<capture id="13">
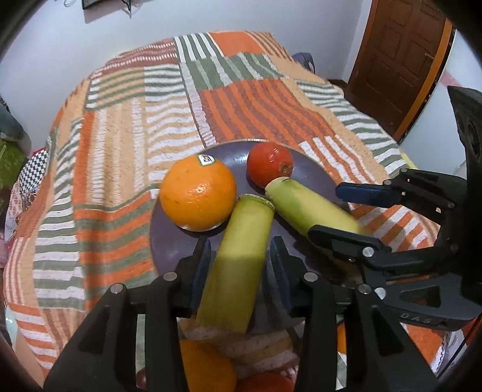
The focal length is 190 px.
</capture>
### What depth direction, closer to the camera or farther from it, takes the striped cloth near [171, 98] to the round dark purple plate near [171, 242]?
closer

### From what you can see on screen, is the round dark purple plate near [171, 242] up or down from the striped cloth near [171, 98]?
down

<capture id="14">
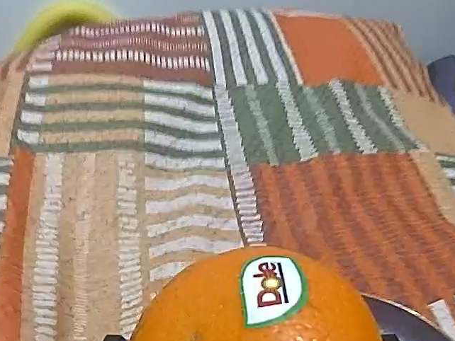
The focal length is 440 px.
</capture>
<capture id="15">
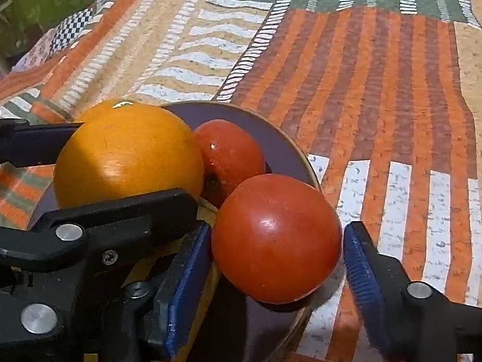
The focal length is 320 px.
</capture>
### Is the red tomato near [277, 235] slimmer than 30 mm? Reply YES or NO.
NO

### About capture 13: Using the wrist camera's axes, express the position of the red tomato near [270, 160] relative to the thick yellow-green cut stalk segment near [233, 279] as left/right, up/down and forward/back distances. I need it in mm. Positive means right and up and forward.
(31, 85, 52)

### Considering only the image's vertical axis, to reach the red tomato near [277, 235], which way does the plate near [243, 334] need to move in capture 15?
up

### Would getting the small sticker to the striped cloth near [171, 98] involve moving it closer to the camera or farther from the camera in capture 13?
farther

